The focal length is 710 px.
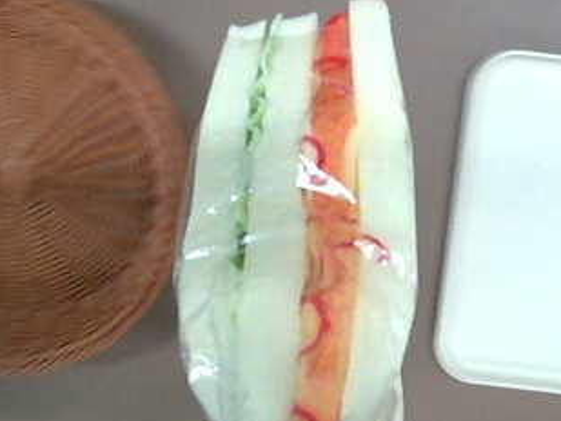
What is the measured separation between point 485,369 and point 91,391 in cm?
33.1

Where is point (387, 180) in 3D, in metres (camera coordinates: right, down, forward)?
(0.022, -0.006, 0.142)

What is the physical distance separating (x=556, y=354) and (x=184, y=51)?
0.38m

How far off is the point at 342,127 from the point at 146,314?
0.49 meters

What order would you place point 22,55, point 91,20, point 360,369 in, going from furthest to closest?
1. point 22,55
2. point 91,20
3. point 360,369

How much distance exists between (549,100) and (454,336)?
20.2 cm

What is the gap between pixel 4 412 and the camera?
0.65m

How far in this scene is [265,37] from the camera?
0.17 meters

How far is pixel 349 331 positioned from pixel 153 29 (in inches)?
18.38

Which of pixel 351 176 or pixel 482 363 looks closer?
pixel 351 176

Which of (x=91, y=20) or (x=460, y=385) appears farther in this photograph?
(x=460, y=385)

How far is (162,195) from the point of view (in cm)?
53.6

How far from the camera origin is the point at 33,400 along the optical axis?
2.107ft

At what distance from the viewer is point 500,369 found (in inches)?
22.10

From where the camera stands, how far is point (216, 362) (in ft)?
0.43

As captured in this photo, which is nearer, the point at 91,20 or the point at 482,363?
the point at 91,20

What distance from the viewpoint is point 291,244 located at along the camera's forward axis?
5.28 inches

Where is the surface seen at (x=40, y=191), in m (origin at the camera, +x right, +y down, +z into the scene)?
(-0.187, -0.016, 0.588)

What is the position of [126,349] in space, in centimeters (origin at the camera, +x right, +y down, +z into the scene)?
(-12.5, 11.5, 61.7)

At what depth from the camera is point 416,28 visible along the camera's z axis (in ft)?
1.70

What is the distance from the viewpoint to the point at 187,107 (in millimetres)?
561

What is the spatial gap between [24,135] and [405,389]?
366 mm

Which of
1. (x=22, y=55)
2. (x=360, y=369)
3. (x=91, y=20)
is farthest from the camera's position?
(x=22, y=55)
